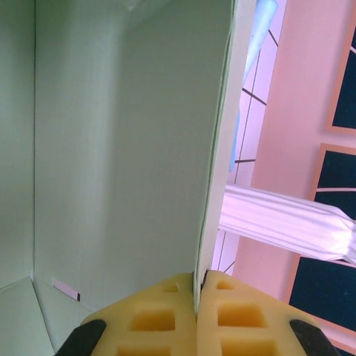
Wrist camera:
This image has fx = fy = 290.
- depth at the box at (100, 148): 0.124 metres
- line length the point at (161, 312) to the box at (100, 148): 0.075 metres
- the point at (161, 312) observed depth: 0.070 metres
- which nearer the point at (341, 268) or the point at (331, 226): the point at (331, 226)
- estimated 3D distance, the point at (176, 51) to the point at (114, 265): 0.089 metres
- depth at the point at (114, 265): 0.126 metres
